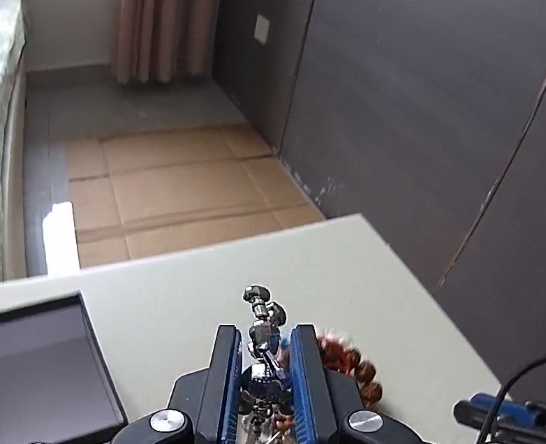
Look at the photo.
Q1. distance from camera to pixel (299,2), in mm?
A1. approx. 1144 mm

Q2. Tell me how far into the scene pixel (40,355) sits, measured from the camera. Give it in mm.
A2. approx. 298 mm

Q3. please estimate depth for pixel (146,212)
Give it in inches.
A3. approx. 43.6 in

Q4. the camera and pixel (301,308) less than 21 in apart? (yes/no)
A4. yes

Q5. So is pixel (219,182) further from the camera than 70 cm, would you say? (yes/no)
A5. yes

